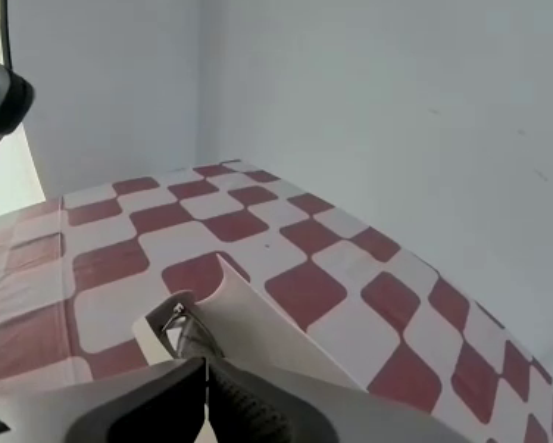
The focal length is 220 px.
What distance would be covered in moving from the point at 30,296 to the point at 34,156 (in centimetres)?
118.0

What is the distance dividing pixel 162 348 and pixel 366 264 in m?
0.277

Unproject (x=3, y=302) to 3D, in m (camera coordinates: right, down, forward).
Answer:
(-0.266, 0.077, 0.103)

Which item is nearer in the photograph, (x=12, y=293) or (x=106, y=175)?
(x=12, y=293)

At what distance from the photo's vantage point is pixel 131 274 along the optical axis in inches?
7.60

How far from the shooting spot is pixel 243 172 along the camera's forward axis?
19.93 inches

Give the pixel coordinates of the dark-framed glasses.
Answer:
[177, 328]

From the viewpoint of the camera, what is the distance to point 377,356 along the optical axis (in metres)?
0.191

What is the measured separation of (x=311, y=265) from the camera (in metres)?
0.279

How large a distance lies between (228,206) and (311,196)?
0.184 meters

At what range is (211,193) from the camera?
0.389 m

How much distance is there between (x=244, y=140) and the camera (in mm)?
1242

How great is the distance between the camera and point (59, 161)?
800mm

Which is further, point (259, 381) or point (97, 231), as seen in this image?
point (97, 231)

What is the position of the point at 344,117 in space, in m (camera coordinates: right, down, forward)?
(0.289, -0.419, 0.899)

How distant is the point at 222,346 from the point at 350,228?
293mm

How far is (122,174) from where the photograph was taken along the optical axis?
1.141 m

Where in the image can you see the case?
[252,317]

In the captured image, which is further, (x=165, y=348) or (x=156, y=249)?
(x=156, y=249)
